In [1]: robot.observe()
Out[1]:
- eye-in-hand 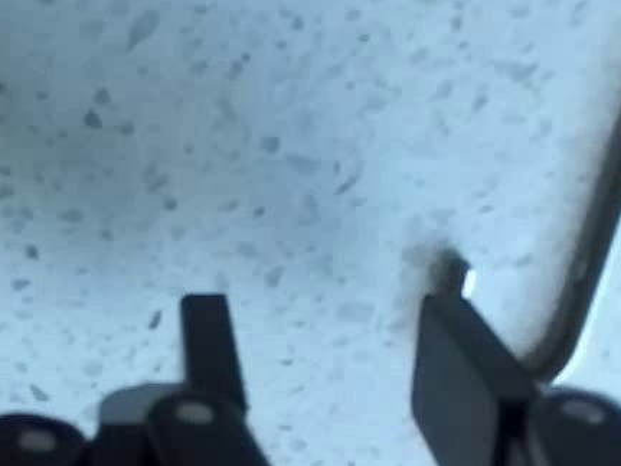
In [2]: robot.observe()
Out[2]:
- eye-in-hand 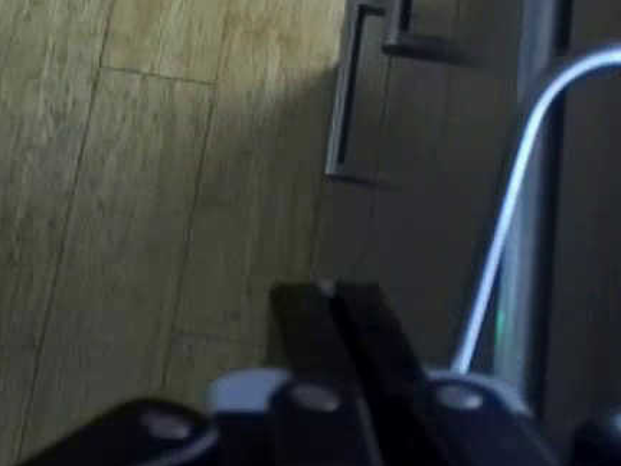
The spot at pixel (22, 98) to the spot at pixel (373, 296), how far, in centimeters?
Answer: approximately 103.5cm
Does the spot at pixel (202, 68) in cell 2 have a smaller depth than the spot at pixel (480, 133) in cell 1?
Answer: no
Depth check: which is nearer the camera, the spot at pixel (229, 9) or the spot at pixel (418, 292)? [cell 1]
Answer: the spot at pixel (229, 9)
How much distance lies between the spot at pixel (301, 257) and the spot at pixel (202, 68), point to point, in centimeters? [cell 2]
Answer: approximately 24.1cm
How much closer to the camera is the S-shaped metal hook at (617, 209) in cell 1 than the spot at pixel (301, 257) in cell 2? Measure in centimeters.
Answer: 95.1cm
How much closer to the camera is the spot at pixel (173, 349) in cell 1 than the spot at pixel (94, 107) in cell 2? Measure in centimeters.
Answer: 96.1cm
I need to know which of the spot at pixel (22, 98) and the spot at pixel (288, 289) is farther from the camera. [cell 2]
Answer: the spot at pixel (22, 98)
